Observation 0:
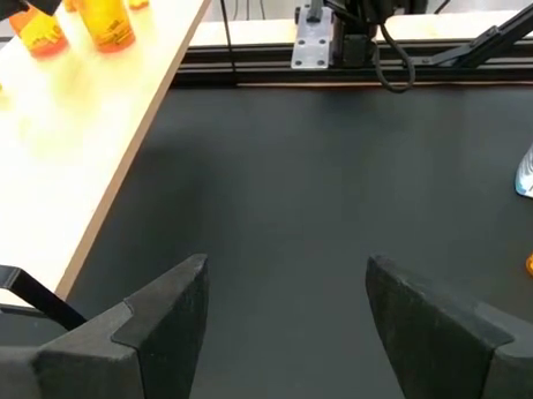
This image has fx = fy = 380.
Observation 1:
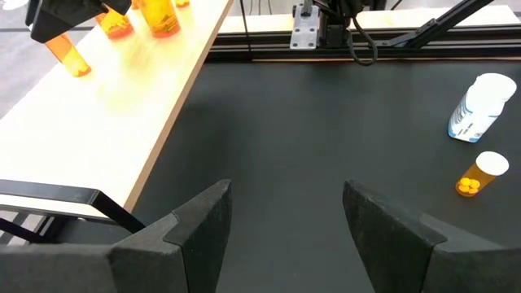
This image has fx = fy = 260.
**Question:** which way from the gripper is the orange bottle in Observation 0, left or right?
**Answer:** left

